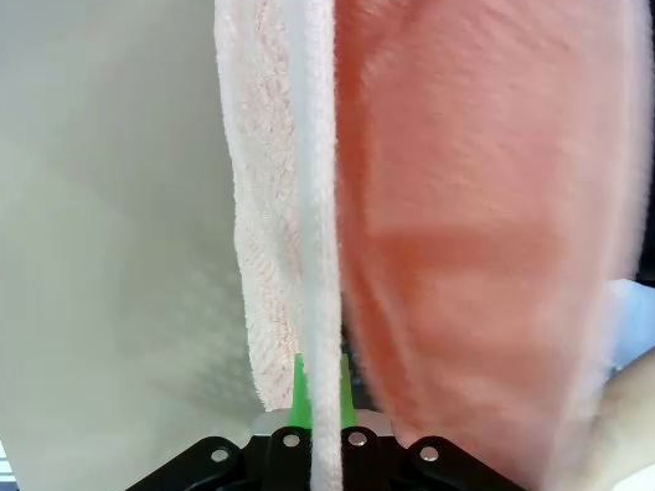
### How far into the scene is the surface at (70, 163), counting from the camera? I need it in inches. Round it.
Approximately 15 inches.

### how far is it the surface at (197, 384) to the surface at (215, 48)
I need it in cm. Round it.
roughly 36 centimeters

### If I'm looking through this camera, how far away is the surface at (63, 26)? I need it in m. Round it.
I'd say 0.35 meters.

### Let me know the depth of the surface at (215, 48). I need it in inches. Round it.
16 inches or so.

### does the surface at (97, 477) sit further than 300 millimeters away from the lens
Yes

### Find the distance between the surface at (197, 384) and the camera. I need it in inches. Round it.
18 inches.

